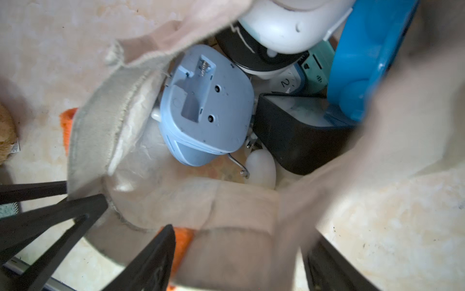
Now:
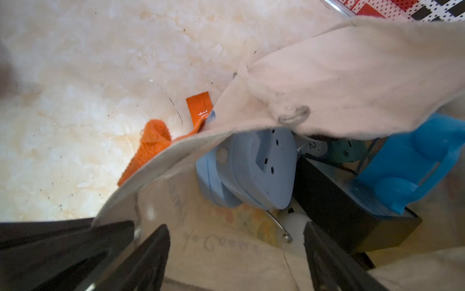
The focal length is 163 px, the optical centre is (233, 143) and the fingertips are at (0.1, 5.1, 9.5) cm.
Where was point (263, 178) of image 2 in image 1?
[196, 128]
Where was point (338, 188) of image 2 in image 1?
[288, 114]
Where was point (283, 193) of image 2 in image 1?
[231, 137]
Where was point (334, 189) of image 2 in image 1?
[286, 117]
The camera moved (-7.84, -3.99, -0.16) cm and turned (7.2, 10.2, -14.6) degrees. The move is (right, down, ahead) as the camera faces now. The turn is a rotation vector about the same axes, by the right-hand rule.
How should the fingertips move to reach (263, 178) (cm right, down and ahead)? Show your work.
Match in image 1: (196, 128)
Lens distortion: small
Without the rotation = (196, 128) rotated by (-7.2, -10.2, 14.6) degrees = (167, 135)
Shift in x = 167 - 263 = -96 px
Pixels from centre = 167 - 233 = -66 px
Depth = (focal length × move right - pixels from centre × move ahead) / shift = (163 × (-7.84) - (-66) × (-0.16)) / (-96) = (-1277.92 - 10.56) / (-96) = -1288.48 / (-96) = 13.4 cm
Right of the camera ≈ 2.4 cm
Down from the camera ≈ 2.7 cm
Offset = (right, down, depth) - fingertips = (2.4, 2.7, 13.4) - (0.1, 5.1, 9.5) = (2.3, -2.4, 3.9) cm
Between the fingers? no
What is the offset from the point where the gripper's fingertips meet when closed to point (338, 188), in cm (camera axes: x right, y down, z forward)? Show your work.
Match in image 1: (288, 114)
Lens distortion: small
Without the rotation = (288, 114) rotated by (-7.2, -10.2, 14.6) degrees = (260, 146)
Shift in x = 260 - 338 = -78 px
Pixels from centre = 260 - 233 = 27 px
Depth = (focal length × move right - pixels from centre × move ahead) / shift = (163 × (-7.84) - 27 × (-0.16)) / (-78) = (-1277.92 - (-4.32)) / (-78) = -1273.6 / (-78) = 16.3 cm
Right of the camera ≈ 10.5 cm
Down from the camera ≈ 4.2 cm
Offset = (right, down, depth) - fingertips = (10.5, 4.2, 16.3) - (0.1, 5.1, 9.5) = (10.4, -0.9, 6.8) cm
Between the fingers? no
